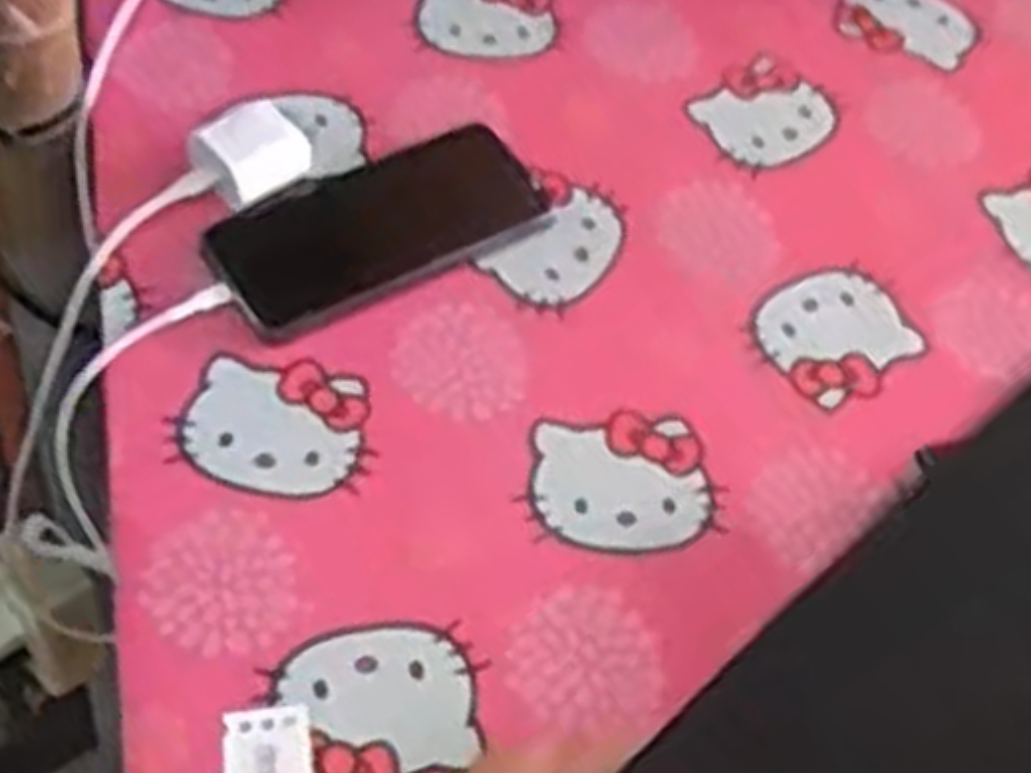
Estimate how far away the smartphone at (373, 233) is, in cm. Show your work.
Edge pixels: (229, 292), (527, 169)
True span across the line of sight: about 15.8 cm
Span in the image = sqrt((527 - 229)^2 + (292 - 169)^2) = 322 px
Focal length: about 1540 px
Depth = focal length * true span / span in the image = 1540 * 15.8 / 322 = 75.6 cm
